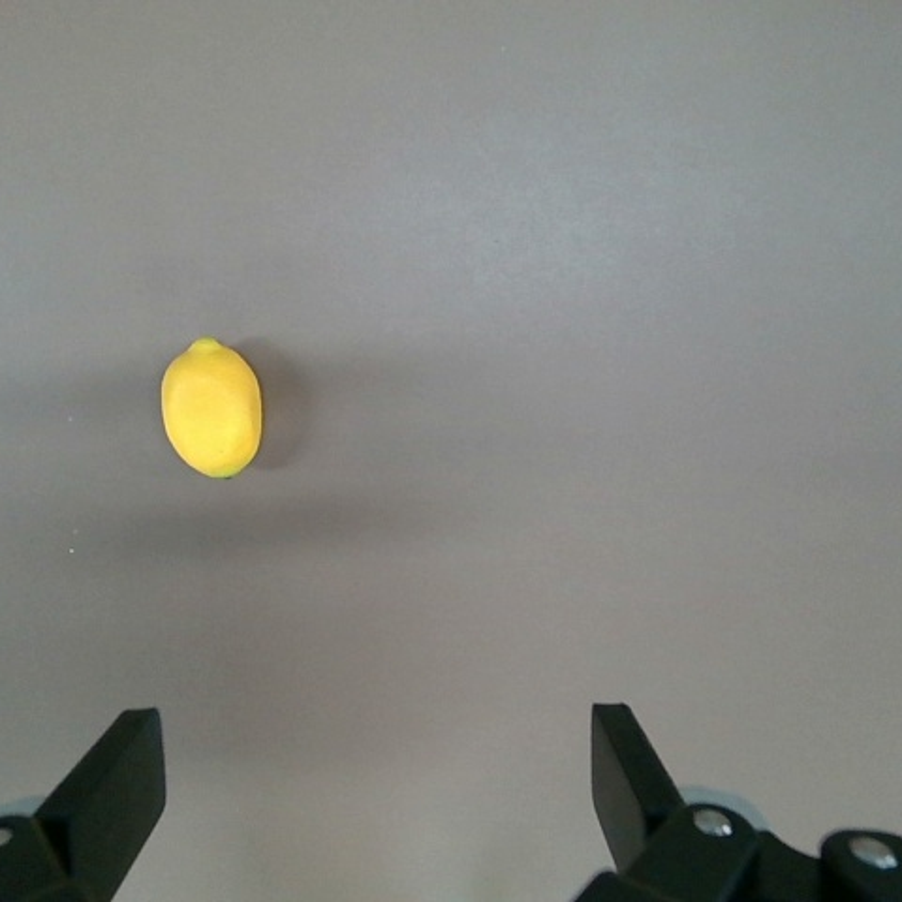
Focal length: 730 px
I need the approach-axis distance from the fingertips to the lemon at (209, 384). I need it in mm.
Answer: about 295mm
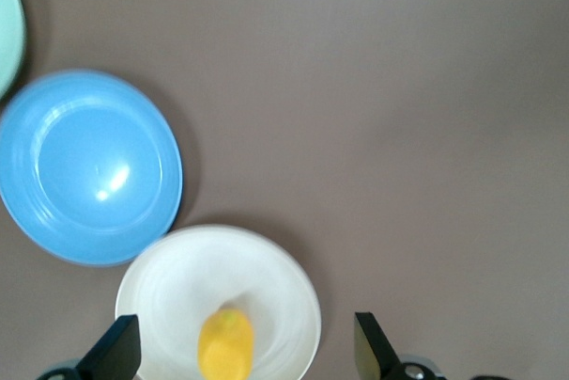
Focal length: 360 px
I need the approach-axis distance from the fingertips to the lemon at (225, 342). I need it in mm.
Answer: about 172mm
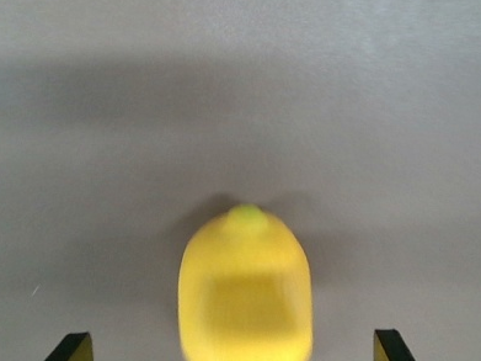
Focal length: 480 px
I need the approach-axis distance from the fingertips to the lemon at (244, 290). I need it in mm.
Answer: about 30mm
